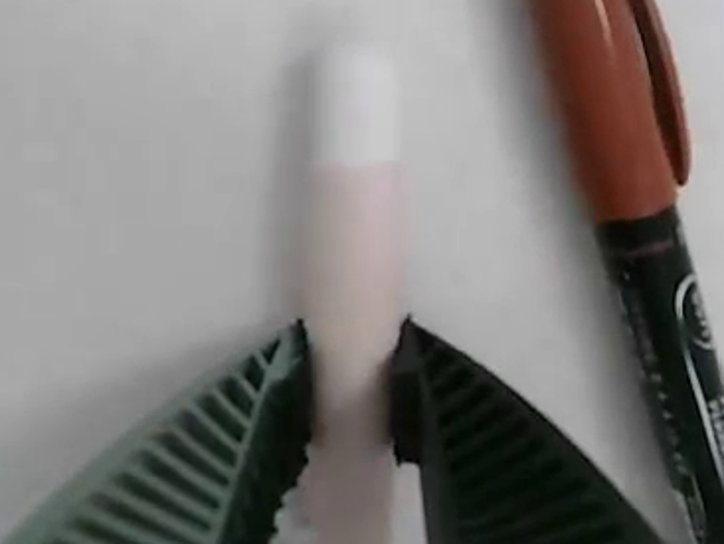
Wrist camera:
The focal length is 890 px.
For this image, determine the depth of the white pen at x=355, y=214. (Unit: mm)
Answer:
Around 138 millimetres.
Give me the depth of the surface at x=630, y=384. (Unit: mm)
Answer:
Around 153 millimetres.
What's the depth to the surface at x=293, y=252 (mm)?
Answer:
Around 147 millimetres.
In this picture, how far from the camera is the brown-capped marker at x=639, y=254 (mm)?
Answer:
Around 135 millimetres.
If I'm looking through this camera, how far away is the surface at x=376, y=82 (mm)?
Answer:
Around 137 millimetres.
